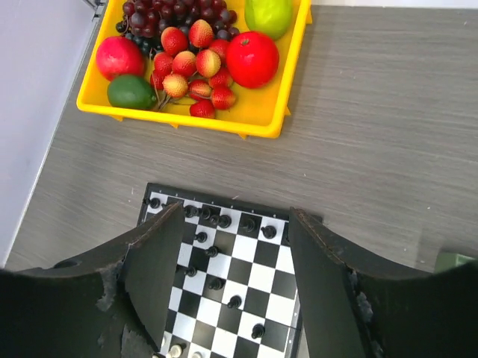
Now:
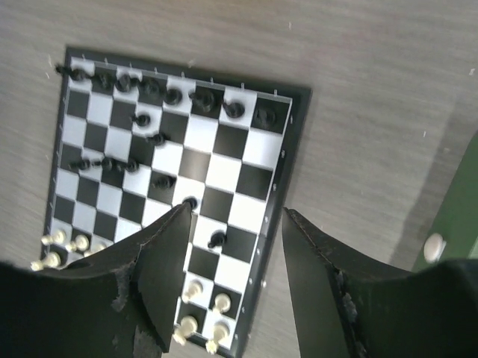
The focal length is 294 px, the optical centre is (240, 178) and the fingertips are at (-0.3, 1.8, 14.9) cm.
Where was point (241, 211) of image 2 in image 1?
[276, 307]
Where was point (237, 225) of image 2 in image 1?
[273, 319]
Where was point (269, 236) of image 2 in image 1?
[298, 327]
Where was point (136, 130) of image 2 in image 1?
[196, 245]
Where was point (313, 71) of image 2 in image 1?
[322, 206]
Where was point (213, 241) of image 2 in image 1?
[255, 332]
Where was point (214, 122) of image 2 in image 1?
[254, 240]
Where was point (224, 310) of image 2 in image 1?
out of view
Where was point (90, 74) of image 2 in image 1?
[164, 203]
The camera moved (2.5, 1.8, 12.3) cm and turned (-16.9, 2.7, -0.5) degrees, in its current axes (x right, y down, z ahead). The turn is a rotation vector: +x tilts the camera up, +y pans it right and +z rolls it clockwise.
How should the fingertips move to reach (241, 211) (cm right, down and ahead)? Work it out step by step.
In image 1: (276, 307)
Lens distortion: small
With the camera's turn undone = (276, 307) rotated by (16.9, -2.7, 0.5) degrees = (259, 213)
Parallax in x = 259 − 241 = 18 px
Pixels from centre = 259 − 240 = 19 px
Depth = (focal length × move right − pixels from centre × move ahead) ÷ parallax = (294 × 2.5 − 19 × 12.3) ÷ 18 = (735 − 233.7) ÷ 18 = 501.3 ÷ 18 = 27.9 cm
Right of the camera = (x − centre x) × depth ÷ focal length = (241 − 240) × 27.9 ÷ 294 = 0.1 cm
Down from the camera = (y − centre y) × depth ÷ focal length = (211 − 178) × 27.9 ÷ 294 = 3.1 cm
From the fingertips = (right, down, depth) − fingertips = (0.1, 3.1, 27.9) − (-0.3, 1.8, 14.9) = (0.4, 1.3, 13.0) cm
Is that point where the fingertips would close? no
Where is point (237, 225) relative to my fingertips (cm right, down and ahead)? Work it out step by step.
In image 1: (273, 319)
Lens distortion: small
With the camera's turn undone = (273, 319) rotated by (16.9, -2.7, 0.5) degrees = (256, 223)
Parallax in x = 256 − 237 = 19 px
Pixels from centre = 256 − 240 = 16 px
Depth = (focal length × move right − pixels from centre × move ahead) ÷ parallax = (294 × 2.5 − 16 × 12.3) ÷ 19 = (735 − 196.8) ÷ 19 = 538.2 ÷ 19 = 28.3 cm
Right of the camera = (x − centre x) × depth ÷ focal length = (237 − 240) × 28.3 ÷ 294 = -0.3 cm
Down from the camera = (y − centre y) × depth ÷ focal length = (225 − 178) × 28.3 ÷ 294 = 4.5 cm
From the fingertips = (right, down, depth) − fingertips = (-0.3, 4.5, 28.3) − (-0.3, 1.8, 14.9) = (0.0, 2.7, 13.4) cm
Is that point where the fingertips would close? no
